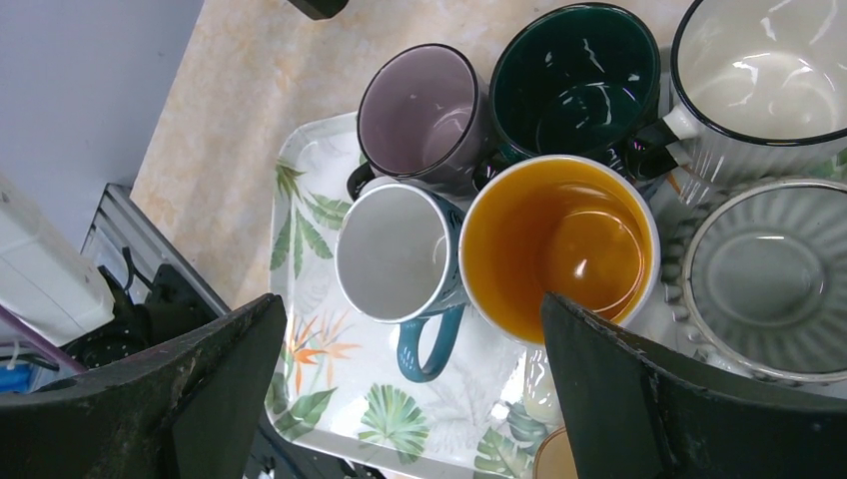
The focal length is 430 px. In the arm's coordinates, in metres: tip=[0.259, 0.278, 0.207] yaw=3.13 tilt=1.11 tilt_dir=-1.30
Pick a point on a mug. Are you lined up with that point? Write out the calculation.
Mug: pixel (401, 225)
Spot straight below the gripper: (480, 305)
Gap right in the picture ≈ -0.068 m
Gap up in the picture ≈ 0.051 m
Picture right, in the arm's axes = (cos(yaw), sin(yaw)) = (cos(3.13), sin(3.13)) = (-1.000, 0.012)
Picture up, in the arm's axes = (-sin(yaw), cos(yaw)) = (-0.012, -1.000)
Move = gap right × picture right + gap up × picture up = -0.068 × (-1.000, 0.012) + 0.051 × (-0.012, -1.000) = (0.067, -0.052) m
Target = tip + move = (0.259, 0.278) + (0.067, -0.052) = (0.326, 0.226) m
Distance to move = √(0.067² + (-0.052)²) = 0.085 m
Lined up (within 0.02 m)? 0.085 ≥ 0.02, so no
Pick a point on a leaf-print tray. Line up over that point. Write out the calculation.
Leaf-print tray: pixel (445, 428)
Spot straight below the gripper: (480, 305)
Gap right in the picture ≈ -0.082 m
Gap up in the picture ≈ -0.094 m
Picture right, in the arm's axes = (cos(yaw), sin(yaw)) = (cos(3.13), sin(3.13)) = (-1.000, 0.012)
Picture up, in the arm's axes = (-sin(yaw), cos(yaw)) = (-0.012, -1.000)
Move = gap right × picture right + gap up × picture up = -0.082 × (-1.000, 0.012) + (-0.094) × (-0.012, -1.000) = (0.083, 0.093) m
Target = tip + move = (0.259, 0.278) + (0.083, 0.093) = (0.342, 0.371) m
Distance to move = √(0.083² + 0.093²) = 0.125 m
Lined up before the move (within 0.02 m)? 0.125 ≥ 0.02, so no
